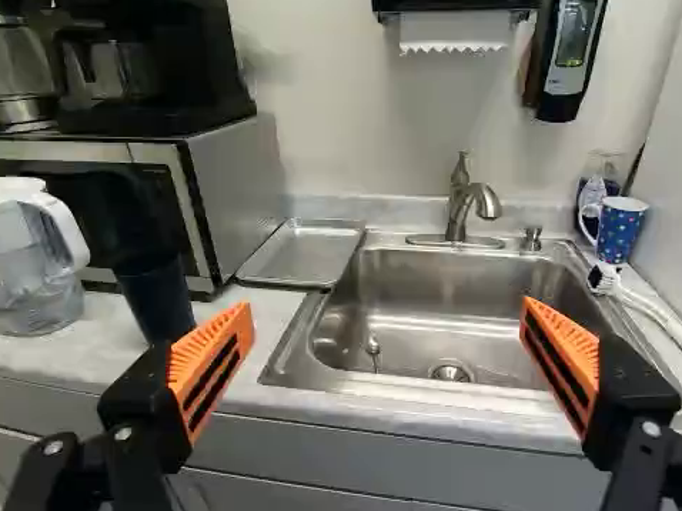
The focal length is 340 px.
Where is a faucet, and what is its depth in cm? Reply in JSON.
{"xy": [461, 196], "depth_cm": 81.5}
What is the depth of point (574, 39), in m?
0.683
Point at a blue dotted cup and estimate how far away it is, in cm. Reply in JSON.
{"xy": [619, 213], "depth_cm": 73.9}
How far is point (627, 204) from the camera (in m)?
0.753
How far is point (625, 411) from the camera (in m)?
0.110
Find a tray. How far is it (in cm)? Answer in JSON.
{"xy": [308, 251], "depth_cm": 83.6}
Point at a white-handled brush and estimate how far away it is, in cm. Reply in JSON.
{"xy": [604, 280], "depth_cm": 67.0}
